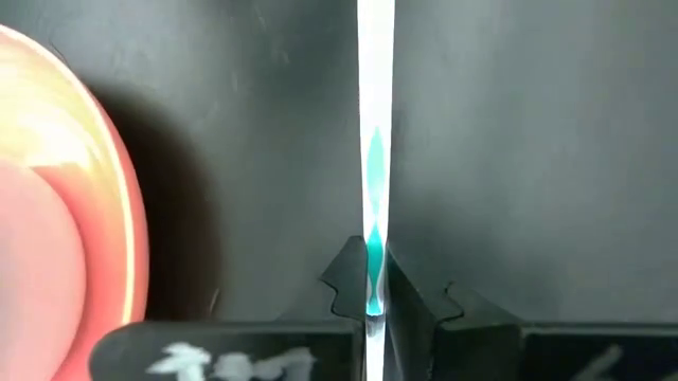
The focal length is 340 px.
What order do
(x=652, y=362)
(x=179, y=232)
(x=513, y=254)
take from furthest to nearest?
1. (x=179, y=232)
2. (x=513, y=254)
3. (x=652, y=362)

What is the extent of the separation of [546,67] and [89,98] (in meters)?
0.198

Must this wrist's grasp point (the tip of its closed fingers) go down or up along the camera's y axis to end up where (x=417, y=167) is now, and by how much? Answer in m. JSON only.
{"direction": "up", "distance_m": 0.030}

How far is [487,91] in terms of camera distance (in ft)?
0.498

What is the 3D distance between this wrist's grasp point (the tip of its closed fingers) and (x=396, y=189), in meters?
0.052

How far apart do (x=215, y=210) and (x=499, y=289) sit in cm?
13.5

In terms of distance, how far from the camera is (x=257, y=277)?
0.536ft

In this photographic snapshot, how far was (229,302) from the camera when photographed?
16.5cm

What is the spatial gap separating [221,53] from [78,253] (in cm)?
12.2

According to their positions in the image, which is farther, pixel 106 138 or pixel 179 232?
pixel 179 232

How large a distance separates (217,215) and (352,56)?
0.333ft

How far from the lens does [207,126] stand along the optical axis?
0.176 meters

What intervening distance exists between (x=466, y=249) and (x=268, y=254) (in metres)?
0.090

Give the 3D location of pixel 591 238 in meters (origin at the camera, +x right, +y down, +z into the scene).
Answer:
(0.103, 0.019, 0.139)

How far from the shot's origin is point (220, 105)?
0.575 ft

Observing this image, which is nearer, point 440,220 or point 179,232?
point 440,220

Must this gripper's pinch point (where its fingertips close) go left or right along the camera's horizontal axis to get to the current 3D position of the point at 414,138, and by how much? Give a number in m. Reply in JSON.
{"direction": "right", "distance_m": 0.023}

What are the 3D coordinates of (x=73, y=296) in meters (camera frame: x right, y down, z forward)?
(-0.126, 0.049, 0.161)

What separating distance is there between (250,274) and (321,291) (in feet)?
0.345

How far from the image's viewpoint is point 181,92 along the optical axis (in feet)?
0.592

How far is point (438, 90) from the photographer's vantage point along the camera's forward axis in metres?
0.156

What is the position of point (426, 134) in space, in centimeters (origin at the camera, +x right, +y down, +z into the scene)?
(3.9, -2.6, 15.5)

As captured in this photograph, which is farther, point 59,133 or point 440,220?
point 59,133

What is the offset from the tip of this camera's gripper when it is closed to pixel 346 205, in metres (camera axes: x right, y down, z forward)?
(-0.007, -0.012, 0.049)

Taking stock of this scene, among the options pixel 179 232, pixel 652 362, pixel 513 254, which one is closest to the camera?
pixel 652 362

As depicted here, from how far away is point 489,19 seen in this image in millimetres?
154

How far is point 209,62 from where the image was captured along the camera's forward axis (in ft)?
0.587
